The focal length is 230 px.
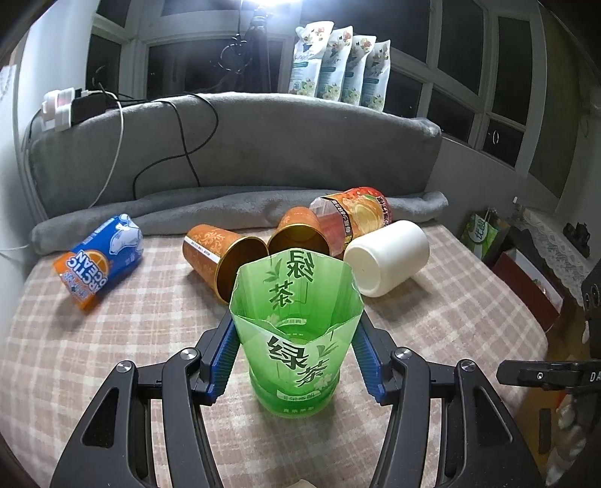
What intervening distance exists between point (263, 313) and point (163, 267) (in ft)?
0.657

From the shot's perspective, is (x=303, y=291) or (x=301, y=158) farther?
(x=301, y=158)

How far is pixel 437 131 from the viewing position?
1.282 ft

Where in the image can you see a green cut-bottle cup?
[297, 338]

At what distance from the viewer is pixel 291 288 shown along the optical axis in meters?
0.133

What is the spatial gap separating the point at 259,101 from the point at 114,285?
322mm

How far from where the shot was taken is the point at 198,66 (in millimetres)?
747

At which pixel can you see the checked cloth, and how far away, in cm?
[113, 338], 17.0 cm

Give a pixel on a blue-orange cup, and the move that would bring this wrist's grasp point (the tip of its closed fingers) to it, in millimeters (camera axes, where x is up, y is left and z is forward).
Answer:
(101, 259), offset (24, 220, 62)

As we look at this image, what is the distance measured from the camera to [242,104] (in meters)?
0.281

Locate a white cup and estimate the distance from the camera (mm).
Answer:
[387,259], 226 mm

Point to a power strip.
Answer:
(71,105)

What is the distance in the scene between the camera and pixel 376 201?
297 mm

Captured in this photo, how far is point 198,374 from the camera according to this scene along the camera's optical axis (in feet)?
0.236

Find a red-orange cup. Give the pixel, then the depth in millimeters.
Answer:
[357, 214], 279 millimeters

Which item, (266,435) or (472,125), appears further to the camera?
(472,125)

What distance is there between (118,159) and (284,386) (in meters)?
0.377

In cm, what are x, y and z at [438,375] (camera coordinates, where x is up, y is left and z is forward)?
(-4.9, -5.5, 6.7)

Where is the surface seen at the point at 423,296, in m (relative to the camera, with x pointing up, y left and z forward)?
(-0.063, -0.170, 0.272)

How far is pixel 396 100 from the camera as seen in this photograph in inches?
42.78

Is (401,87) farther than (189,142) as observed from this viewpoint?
Yes

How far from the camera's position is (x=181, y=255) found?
287 millimetres

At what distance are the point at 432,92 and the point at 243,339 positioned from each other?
167.2 cm
